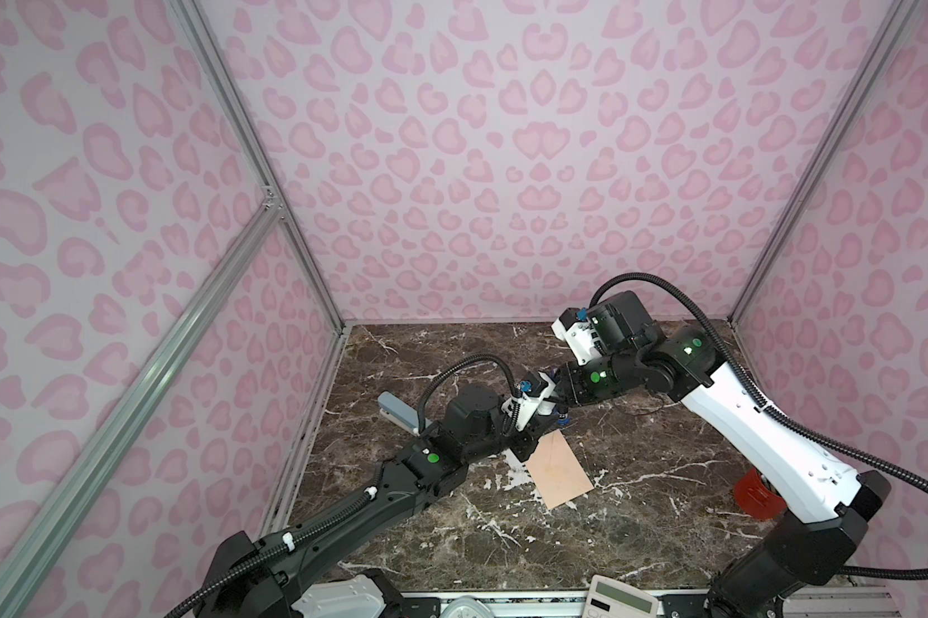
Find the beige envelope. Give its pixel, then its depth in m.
(559, 477), 0.931 m
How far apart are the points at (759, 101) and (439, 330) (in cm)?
91.1
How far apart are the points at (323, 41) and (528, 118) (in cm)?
39.6
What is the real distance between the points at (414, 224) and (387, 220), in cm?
6.5
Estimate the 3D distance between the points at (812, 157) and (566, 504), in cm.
91.8
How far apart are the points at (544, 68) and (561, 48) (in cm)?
4.4
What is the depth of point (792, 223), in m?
0.994
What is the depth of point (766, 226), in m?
1.042
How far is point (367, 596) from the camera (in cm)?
61.6
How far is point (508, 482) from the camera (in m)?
0.917
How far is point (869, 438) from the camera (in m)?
0.823
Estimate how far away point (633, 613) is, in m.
0.732
